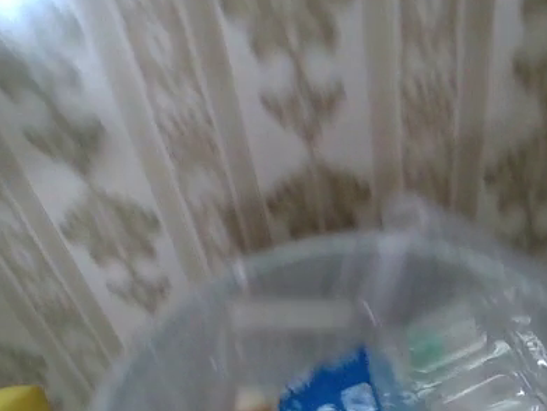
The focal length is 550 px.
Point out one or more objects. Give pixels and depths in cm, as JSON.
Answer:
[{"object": "bin", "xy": [263, 287], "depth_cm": 34.6}]

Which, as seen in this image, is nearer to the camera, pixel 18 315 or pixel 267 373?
pixel 267 373

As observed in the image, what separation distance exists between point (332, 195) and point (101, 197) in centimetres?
14.9

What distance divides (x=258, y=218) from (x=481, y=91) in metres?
0.161

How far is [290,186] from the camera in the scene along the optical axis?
1.150 ft

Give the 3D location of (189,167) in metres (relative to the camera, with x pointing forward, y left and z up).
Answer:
(0.340, 0.052, 0.024)

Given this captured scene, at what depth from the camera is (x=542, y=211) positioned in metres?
0.364

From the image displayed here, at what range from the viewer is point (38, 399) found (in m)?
0.093

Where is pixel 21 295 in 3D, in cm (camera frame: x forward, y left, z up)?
(41.5, 18.9, -6.8)

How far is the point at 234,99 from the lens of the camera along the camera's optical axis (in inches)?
12.22

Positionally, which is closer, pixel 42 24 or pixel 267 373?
pixel 42 24

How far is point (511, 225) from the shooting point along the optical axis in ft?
1.223

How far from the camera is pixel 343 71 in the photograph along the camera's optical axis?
29.9 cm

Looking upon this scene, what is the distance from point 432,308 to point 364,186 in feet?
0.290

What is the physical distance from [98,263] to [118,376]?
0.398 feet

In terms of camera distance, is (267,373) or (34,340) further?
(34,340)

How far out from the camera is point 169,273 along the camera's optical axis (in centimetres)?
40.1

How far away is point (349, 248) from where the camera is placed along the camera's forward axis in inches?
13.50
